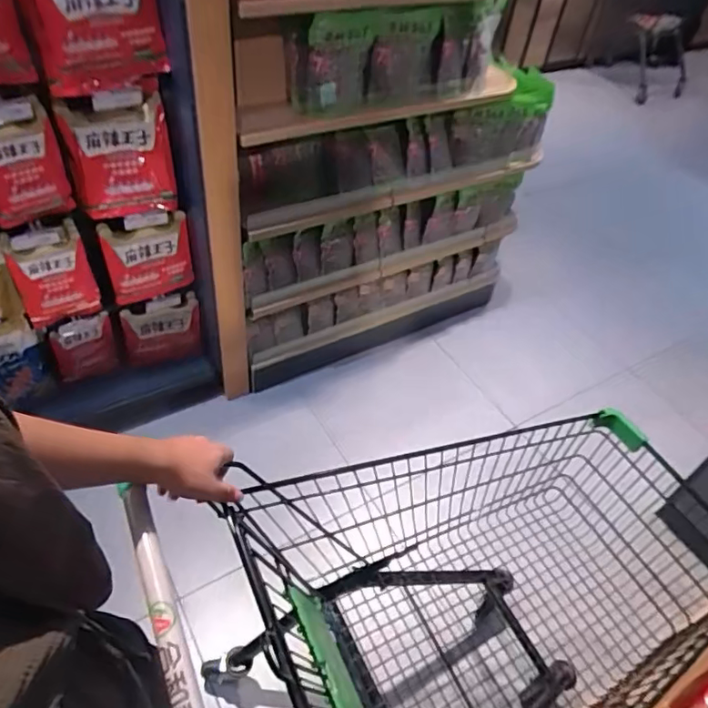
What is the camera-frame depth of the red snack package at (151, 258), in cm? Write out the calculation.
Opposite edges: (105, 264), (190, 247)
True size parallel to the image plane ≈ 25.2 cm
Apparent size = sqrt((190 - 105)^2 + (264 - 247)^2) = 87 px
Focal length ≈ 550 px
Depth = focal length * true size / apparent size = 550 * 25.2 / 87 = 159.3 cm
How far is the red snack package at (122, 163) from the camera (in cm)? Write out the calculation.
Opposite edges: (108, 98), (123, 217)
True size parallel to the image plane ≈ 31.4 cm
Apparent size = sqrt((123 - 108)^2 + (217 - 98)^2) = 120 px
Depth = focal length * true size / apparent size = 550 * 31.4 / 120 = 143.9 cm
